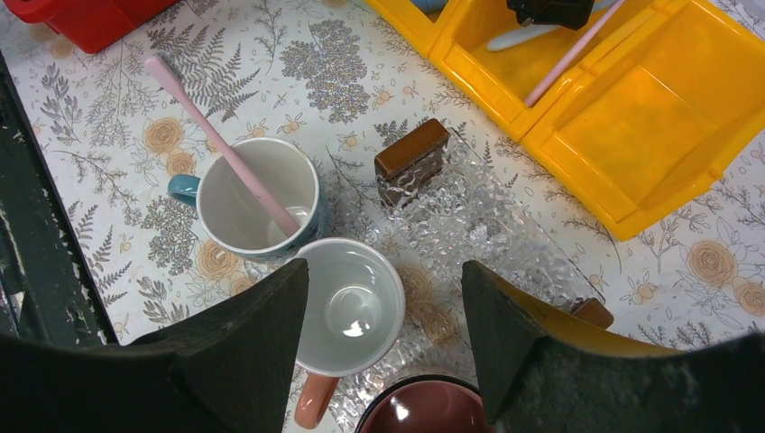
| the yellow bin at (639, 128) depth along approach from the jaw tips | 228 mm |
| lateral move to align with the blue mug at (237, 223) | left: 107 mm |
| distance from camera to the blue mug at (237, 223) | 283 mm |
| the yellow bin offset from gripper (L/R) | right: 246 mm |
